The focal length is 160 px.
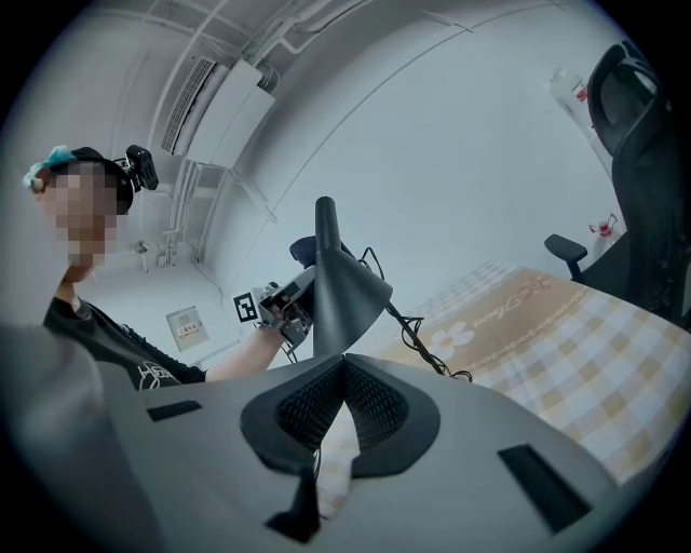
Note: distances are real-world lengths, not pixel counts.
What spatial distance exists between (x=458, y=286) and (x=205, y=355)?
2.78 m

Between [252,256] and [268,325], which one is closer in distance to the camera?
[268,325]

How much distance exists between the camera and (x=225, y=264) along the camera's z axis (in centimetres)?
200.7

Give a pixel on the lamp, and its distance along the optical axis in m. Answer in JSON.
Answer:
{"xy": [343, 288], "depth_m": 0.203}

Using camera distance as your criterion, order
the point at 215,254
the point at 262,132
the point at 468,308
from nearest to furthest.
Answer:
the point at 468,308 < the point at 262,132 < the point at 215,254

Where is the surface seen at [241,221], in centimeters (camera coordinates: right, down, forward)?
(-121.1, -61.4, 167.8)

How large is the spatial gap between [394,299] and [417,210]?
1.926ft

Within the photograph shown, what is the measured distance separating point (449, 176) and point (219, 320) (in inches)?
120.01

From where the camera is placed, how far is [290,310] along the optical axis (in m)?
0.31

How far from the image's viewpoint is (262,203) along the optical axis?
146.0 centimetres

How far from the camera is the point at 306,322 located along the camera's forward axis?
320 millimetres

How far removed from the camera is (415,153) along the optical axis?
0.83 m

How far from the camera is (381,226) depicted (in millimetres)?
1017

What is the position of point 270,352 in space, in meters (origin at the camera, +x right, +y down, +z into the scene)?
(-0.157, 0.166, 0.308)

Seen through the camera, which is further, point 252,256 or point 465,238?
point 252,256

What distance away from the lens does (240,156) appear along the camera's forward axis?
1.49 m

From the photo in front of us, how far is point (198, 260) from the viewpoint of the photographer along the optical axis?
2171mm

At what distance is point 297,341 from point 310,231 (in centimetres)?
111.2
